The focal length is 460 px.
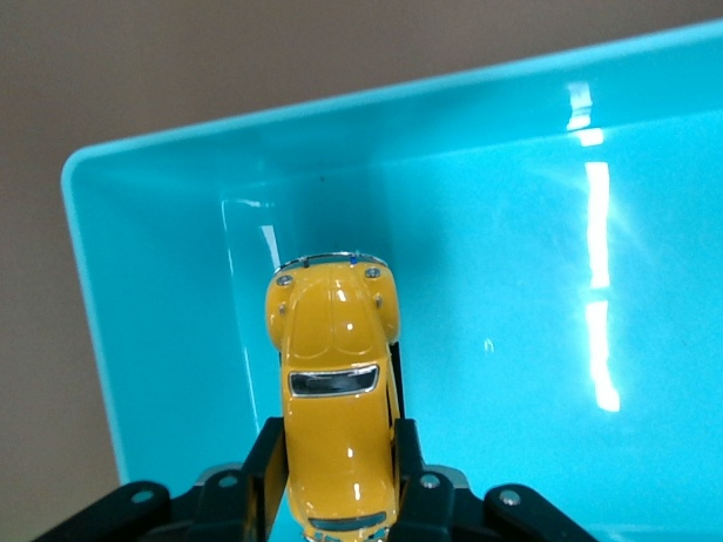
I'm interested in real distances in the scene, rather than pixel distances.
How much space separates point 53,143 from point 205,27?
136mm

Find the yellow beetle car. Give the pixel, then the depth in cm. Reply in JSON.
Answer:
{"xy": [332, 391], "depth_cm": 14.1}

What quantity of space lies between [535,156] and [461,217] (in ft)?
0.158

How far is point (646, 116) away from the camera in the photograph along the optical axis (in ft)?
0.689

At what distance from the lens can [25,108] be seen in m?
0.306

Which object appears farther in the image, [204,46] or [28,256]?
[28,256]

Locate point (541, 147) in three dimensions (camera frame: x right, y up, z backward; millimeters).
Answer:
(92, 63, -230)

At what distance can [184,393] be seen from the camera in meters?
0.237

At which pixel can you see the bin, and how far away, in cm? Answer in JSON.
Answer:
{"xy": [155, 339], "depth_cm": 22.1}

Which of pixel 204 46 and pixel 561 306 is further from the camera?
pixel 204 46

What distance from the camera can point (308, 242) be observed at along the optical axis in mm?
267

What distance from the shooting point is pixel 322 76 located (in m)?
0.247

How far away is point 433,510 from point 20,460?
38.7 cm

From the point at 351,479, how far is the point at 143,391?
12.2 centimetres

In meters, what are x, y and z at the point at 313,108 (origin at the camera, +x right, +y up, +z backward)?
(-0.017, 0.057, -0.161)

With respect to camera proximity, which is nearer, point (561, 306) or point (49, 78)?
point (561, 306)

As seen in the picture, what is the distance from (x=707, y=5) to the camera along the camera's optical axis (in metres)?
0.202

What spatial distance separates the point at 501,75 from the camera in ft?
0.468

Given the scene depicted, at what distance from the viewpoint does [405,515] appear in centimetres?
9.8

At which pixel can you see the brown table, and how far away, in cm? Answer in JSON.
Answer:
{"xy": [167, 68], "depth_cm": 27.1}
